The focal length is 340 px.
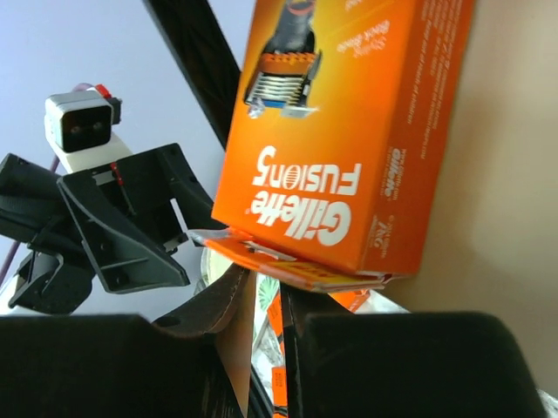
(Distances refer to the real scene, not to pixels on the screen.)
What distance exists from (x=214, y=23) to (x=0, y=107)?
58.1 centimetres

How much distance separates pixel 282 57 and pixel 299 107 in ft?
0.089

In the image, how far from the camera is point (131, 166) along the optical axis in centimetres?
29.8

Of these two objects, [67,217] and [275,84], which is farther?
[67,217]

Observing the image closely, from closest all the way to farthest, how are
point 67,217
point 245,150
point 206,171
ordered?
point 245,150 → point 67,217 → point 206,171

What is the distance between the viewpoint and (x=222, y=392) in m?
0.065

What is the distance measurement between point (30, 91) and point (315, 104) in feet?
2.063

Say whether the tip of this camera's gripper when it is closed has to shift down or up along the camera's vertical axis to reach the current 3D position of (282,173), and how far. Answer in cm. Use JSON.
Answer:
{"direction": "up", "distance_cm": 3.4}

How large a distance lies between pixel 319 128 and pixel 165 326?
83mm

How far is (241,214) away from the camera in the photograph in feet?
0.497

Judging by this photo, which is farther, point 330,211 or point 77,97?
point 77,97

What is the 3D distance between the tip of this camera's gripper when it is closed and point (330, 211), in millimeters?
48

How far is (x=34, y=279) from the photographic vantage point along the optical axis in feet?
1.123

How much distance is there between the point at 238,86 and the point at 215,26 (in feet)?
0.100

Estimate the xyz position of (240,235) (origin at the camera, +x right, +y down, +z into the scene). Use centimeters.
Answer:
(-1.8, 1.1, 15.2)

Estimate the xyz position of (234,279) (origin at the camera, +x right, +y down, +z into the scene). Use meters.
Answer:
(-0.014, 0.021, 0.104)

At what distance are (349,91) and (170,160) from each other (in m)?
0.235

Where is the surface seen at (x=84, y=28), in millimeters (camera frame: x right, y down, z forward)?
(-325, -301, 556)

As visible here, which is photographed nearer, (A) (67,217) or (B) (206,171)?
(A) (67,217)

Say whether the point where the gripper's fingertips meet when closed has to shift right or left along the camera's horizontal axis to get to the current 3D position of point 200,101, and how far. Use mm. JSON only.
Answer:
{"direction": "left", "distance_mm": 35}

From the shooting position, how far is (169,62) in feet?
2.076

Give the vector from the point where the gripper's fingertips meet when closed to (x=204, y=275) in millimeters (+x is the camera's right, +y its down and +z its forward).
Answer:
(-174, 132, 651)

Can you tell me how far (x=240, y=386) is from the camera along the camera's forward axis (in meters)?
0.089

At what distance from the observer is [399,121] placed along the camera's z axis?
0.101m

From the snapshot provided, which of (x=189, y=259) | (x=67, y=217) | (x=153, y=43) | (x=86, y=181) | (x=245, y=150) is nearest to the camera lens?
(x=245, y=150)

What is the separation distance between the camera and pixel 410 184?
0.105 m

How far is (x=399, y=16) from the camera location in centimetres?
10.0
